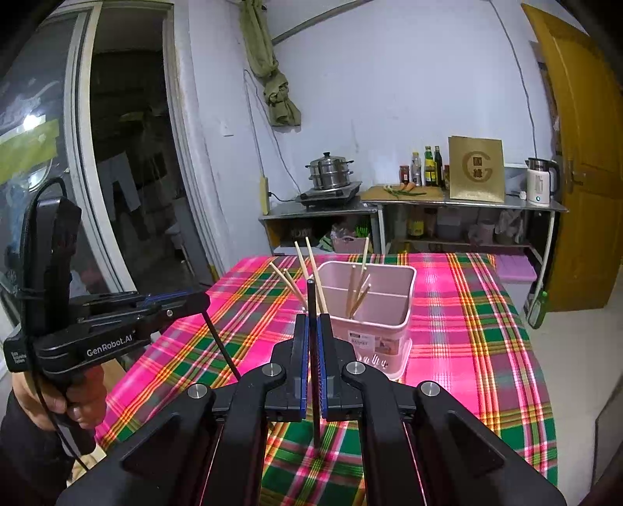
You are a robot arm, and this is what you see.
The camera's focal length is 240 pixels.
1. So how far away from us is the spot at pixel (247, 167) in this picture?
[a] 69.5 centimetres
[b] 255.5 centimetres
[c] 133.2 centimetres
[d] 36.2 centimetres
c
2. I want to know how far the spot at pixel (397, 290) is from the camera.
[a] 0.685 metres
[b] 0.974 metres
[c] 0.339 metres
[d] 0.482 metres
c
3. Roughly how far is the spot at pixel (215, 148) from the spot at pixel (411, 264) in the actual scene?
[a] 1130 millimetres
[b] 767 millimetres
a
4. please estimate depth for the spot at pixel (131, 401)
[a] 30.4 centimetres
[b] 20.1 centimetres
a
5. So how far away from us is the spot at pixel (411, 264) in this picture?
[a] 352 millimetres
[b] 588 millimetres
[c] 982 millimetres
b
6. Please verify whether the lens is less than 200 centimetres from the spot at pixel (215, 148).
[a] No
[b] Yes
b
